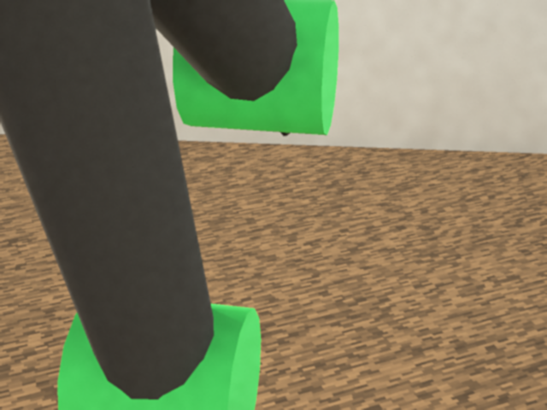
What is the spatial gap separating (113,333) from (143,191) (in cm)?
8.5

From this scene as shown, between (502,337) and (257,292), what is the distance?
2.449 ft

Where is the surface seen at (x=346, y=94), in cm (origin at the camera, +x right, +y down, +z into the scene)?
(32.2, -48.7, 348.7)

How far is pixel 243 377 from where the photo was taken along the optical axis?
1.359 feet

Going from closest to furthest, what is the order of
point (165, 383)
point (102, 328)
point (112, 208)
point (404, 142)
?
point (112, 208), point (102, 328), point (165, 383), point (404, 142)

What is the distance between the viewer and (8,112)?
26.9 cm

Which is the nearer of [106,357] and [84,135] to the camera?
[84,135]

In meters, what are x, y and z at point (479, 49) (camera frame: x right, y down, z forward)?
(0.867, -0.658, 3.341)

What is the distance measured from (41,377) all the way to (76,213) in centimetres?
194.3

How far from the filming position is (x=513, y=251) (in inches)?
106.88

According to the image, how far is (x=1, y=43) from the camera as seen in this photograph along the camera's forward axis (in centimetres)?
24.3

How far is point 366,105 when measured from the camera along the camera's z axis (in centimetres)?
350.0

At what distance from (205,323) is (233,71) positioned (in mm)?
132

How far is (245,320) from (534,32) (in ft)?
10.426

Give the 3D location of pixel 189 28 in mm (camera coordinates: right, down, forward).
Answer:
(-38, -80, 359)

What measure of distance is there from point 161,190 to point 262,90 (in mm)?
162

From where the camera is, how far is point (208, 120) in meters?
0.482

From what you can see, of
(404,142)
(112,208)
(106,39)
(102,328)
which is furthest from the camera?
(404,142)

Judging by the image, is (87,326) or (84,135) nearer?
(84,135)

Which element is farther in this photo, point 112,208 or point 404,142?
point 404,142

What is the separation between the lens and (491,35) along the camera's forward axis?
3311mm

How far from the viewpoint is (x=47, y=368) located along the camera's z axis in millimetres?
2141

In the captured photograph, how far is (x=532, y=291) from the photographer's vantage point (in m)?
2.484
